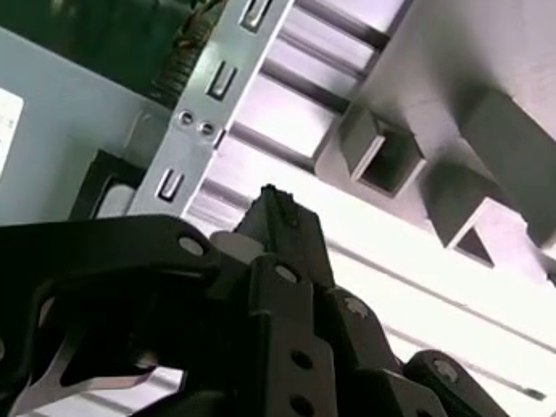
**Is pixel (x=534, y=33) farther from the camera than pixel (x=100, y=285), or is it the other way around?
Options: pixel (x=534, y=33) | pixel (x=100, y=285)**
pixel (x=534, y=33)

**Can you estimate how far pixel (x=176, y=129) is from pixel (x=118, y=95)?
Options: 0.025 meters | 0.014 meters | 0.045 meters | 0.007 meters**
0.025 meters

**How far are pixel (x=534, y=33) and pixel (x=100, y=285) from each other?
Options: 0.455 meters | 0.660 meters | 0.958 meters | 0.314 meters**
0.314 meters

**Depth estimate for pixel (x=176, y=129), please.
Options: 0.310 meters | 0.195 meters**
0.195 meters

**Which one is deeper in the image, pixel (x=118, y=95) or pixel (x=86, y=234)?
Options: pixel (x=86, y=234) | pixel (x=118, y=95)**
pixel (x=118, y=95)

**How far would I have to move to get from pixel (x=266, y=87) to pixel (x=86, y=234) in a straight line?
Options: 0.124 meters | 0.269 meters**
0.269 meters

